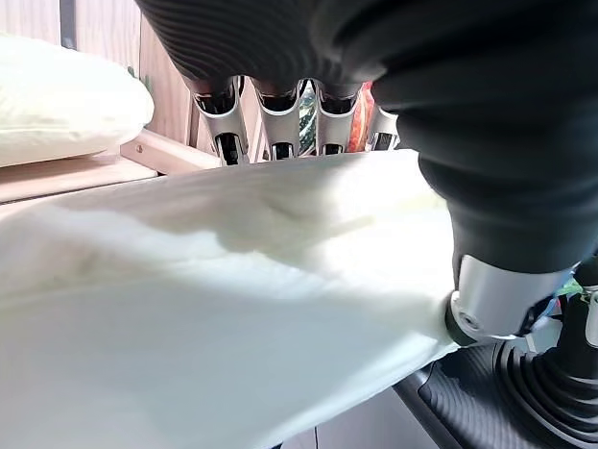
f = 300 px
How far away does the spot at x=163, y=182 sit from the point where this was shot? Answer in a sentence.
It's about 9 centimeters away.

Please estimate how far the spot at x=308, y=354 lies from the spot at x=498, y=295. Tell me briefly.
About 5 centimeters apart.

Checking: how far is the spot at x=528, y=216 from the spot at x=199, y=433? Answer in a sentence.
They're about 9 centimeters apart.

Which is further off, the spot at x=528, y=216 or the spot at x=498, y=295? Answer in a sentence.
The spot at x=498, y=295 is the farther one.

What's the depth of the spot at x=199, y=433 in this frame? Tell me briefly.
Maybe 7 centimeters.

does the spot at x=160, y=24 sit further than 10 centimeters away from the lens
Nope.

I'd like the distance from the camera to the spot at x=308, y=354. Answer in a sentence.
The depth is 9 centimeters.

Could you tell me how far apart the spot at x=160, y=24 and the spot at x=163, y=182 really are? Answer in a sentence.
They're about 4 centimeters apart.

